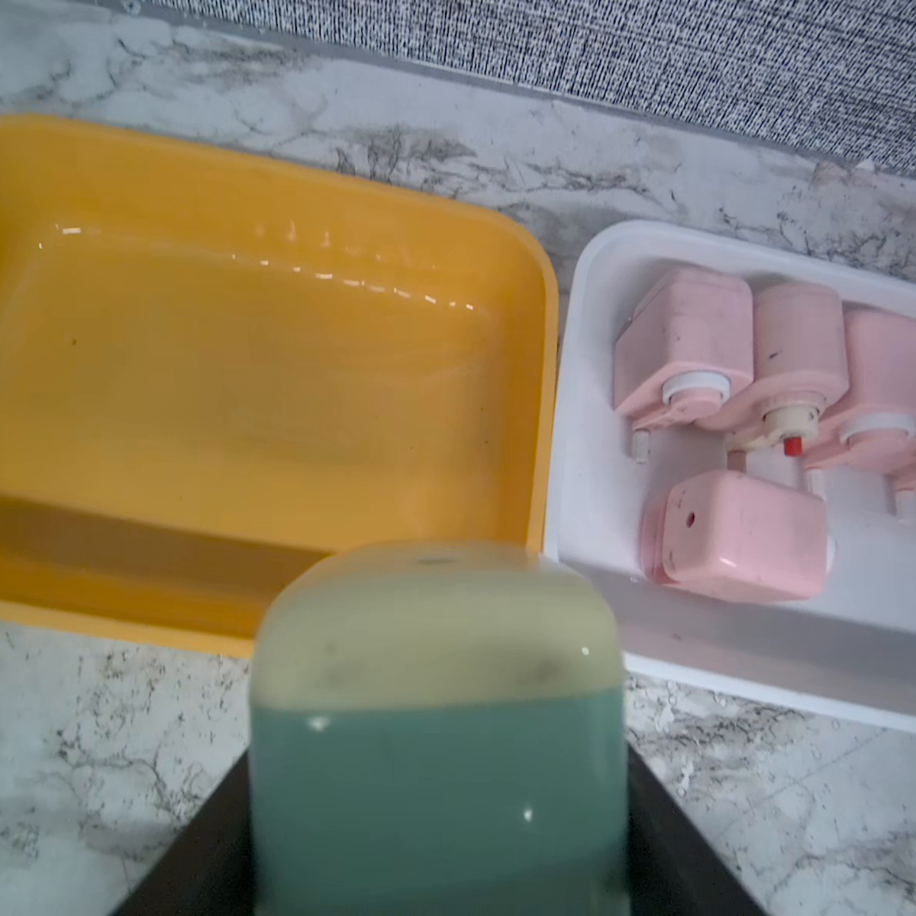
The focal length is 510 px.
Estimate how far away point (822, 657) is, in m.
0.326
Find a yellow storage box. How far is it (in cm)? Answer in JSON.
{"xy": [161, 381], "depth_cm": 32.0}
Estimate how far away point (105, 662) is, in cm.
28.1
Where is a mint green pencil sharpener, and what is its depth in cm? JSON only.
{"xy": [439, 714], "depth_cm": 6.7}
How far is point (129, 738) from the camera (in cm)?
27.4
